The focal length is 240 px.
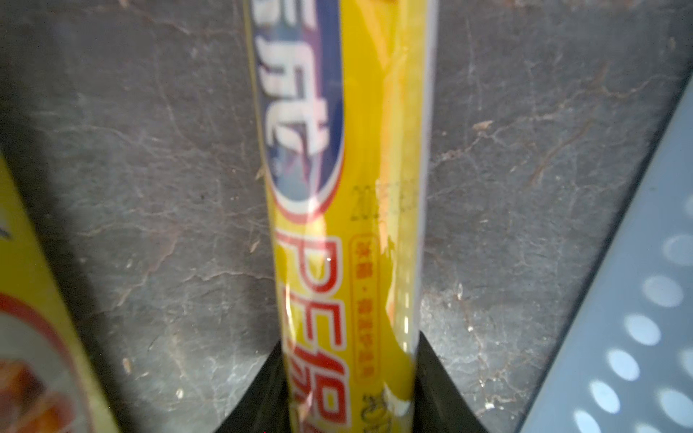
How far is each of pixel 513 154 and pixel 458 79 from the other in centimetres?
3.4

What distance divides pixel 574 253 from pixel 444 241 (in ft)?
0.203

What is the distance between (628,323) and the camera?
0.307ft

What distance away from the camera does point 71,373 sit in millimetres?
74

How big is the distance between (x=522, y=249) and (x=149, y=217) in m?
0.142

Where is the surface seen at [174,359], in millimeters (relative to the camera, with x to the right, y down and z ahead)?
(-68, 55, 95)

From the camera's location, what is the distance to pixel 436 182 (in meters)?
0.090

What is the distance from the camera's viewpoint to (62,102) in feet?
0.230

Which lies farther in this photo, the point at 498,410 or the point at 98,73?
the point at 498,410

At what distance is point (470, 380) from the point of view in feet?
0.389

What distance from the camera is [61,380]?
0.072m

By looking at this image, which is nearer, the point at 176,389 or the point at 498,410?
the point at 176,389

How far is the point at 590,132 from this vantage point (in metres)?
0.093

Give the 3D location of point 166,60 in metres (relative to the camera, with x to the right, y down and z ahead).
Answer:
(-0.053, -0.041, 0.071)

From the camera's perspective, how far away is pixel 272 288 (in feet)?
0.302

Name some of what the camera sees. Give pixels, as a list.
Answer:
- yellow plastic wrap roll (349,224)

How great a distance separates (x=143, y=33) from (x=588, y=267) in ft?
0.607

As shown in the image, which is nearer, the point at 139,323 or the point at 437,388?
the point at 437,388
